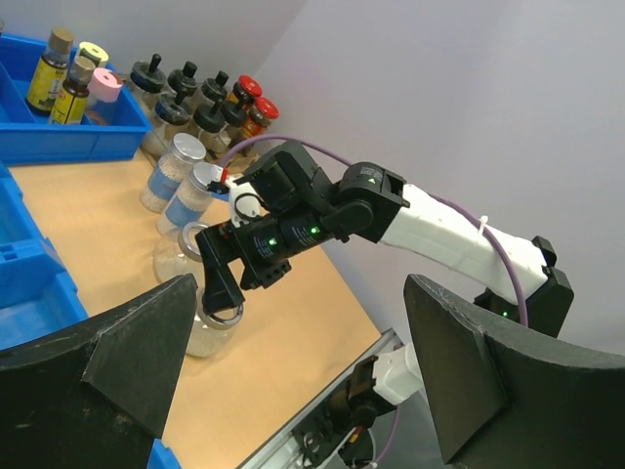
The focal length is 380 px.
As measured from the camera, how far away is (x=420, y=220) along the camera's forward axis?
1.263 feet

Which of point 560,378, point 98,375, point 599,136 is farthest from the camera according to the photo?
point 599,136

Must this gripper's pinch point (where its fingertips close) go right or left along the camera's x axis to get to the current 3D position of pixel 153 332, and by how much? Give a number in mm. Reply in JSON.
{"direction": "left", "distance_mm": 41}

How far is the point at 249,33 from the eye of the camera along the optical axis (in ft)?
2.826

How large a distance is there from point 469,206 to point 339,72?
412 millimetres

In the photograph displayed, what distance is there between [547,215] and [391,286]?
353 millimetres

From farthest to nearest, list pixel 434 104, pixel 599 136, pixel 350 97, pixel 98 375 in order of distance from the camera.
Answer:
pixel 350 97 > pixel 434 104 > pixel 599 136 > pixel 98 375

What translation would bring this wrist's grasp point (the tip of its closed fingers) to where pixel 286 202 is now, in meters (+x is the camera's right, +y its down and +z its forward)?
(-0.024, -0.056, 0.258)

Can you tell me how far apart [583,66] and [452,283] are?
442 mm

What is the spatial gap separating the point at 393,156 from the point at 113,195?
55.0cm

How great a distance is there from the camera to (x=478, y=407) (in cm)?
8.8

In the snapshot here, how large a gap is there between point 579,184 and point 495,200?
13.5 centimetres

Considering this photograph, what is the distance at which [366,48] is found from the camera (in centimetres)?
81.1

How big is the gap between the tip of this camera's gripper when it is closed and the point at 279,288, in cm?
62.5

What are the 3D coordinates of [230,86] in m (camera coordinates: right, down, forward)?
(-0.214, -0.389, 0.966)

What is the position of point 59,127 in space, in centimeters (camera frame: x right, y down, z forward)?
(-37.5, -16.4, 55.3)

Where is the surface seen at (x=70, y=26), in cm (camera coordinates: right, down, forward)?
(-41.1, -35.8, 63.6)

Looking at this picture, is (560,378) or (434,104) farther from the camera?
(434,104)

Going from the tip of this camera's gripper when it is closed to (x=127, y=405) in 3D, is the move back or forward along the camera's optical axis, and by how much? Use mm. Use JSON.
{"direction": "back", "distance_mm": 54}

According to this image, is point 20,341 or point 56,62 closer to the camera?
point 20,341

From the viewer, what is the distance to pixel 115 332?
9.0 cm

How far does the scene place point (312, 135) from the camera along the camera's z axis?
3.040 feet

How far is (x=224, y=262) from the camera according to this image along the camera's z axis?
1.482ft

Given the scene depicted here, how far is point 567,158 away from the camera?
645mm

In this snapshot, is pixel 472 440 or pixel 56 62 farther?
pixel 56 62

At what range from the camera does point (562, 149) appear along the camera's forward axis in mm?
648

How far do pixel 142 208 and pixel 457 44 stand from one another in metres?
0.650
